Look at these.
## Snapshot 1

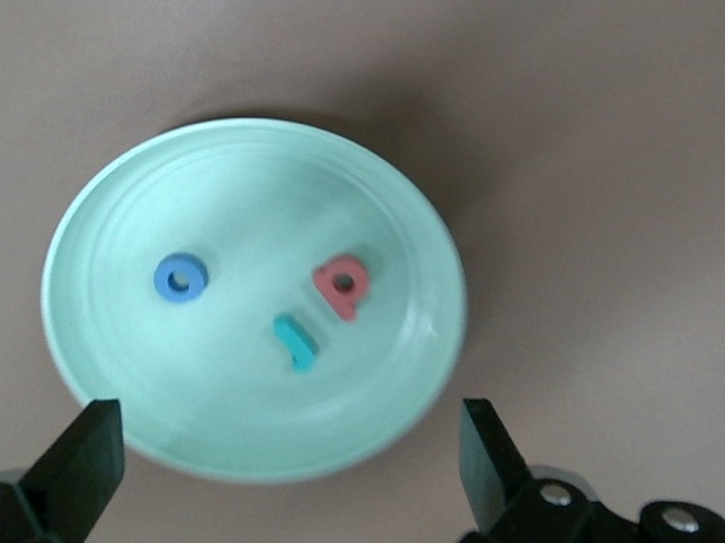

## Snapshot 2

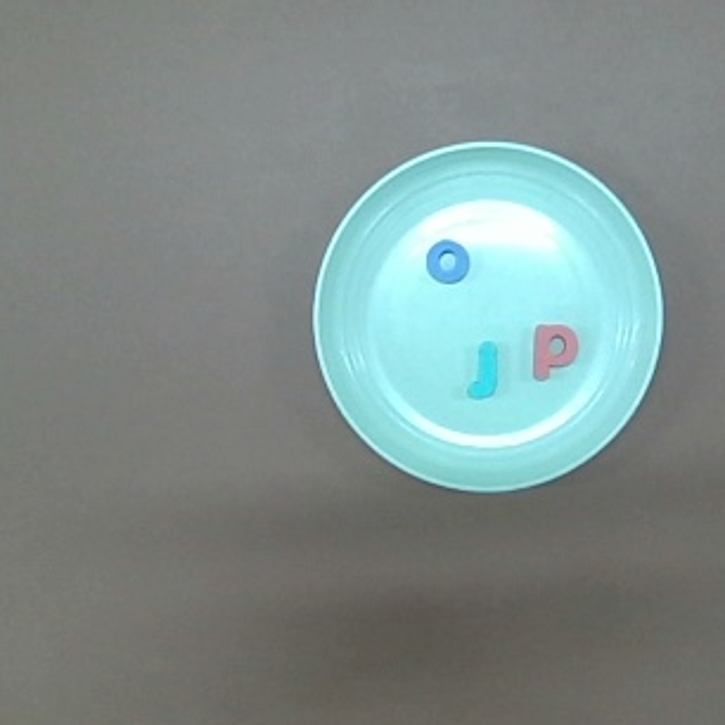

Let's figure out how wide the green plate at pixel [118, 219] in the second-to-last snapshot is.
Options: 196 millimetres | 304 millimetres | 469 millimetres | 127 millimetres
196 millimetres
